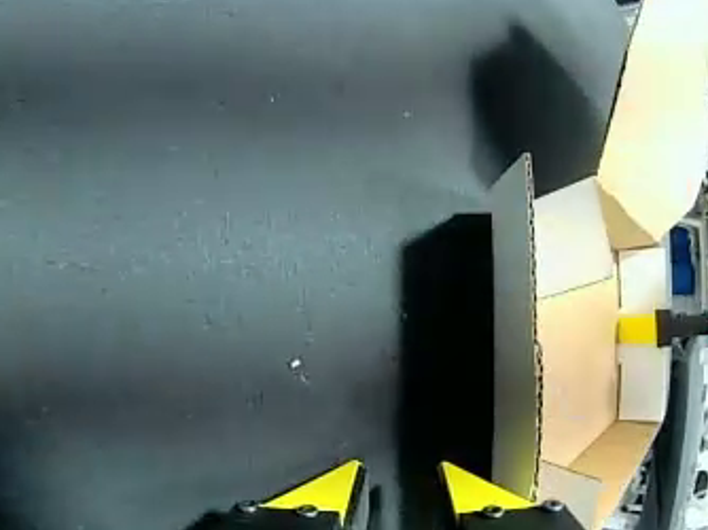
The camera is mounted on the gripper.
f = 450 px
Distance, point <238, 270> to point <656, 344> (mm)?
297 mm

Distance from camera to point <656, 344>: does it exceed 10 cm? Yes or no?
yes

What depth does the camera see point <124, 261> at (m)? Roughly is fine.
0.08 m

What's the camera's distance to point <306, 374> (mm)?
102 mm

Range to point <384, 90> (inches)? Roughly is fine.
5 in

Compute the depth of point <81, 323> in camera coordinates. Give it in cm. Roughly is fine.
7 cm

